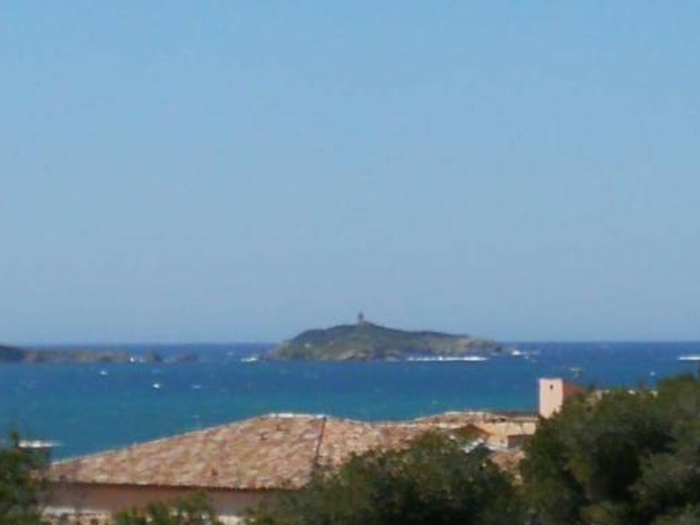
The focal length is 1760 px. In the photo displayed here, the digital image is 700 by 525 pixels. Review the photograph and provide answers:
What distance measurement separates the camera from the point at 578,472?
16699 mm

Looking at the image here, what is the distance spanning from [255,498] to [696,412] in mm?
9785

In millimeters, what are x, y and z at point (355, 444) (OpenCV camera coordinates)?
(82, 2710, 26170)

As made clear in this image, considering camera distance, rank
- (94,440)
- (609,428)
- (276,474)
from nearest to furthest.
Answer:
(609,428) < (276,474) < (94,440)

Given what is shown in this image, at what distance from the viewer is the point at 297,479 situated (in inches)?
968

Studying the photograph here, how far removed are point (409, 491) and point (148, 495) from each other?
36.9 ft

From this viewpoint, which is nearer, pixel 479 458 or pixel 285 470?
pixel 479 458

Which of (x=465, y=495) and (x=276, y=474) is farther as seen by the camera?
(x=276, y=474)

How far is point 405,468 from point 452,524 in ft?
2.43

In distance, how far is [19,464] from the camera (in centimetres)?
1184

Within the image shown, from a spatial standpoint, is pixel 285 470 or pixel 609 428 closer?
pixel 609 428

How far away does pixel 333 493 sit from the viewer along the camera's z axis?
16.8 metres

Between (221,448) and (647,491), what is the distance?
41.2 feet

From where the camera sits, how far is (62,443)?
6216cm

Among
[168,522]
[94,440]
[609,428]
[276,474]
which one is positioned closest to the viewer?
[168,522]

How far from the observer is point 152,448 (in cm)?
2872

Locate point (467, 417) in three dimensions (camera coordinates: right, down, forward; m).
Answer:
(2.36, 3.10, 35.12)

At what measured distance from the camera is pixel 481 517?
1672 centimetres

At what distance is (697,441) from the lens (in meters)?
15.8

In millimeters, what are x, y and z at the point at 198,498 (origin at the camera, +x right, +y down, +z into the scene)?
(-982, 1533, 11447)

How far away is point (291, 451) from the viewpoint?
2653 cm

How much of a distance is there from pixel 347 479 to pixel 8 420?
3.85m

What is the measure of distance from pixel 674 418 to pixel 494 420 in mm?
18227
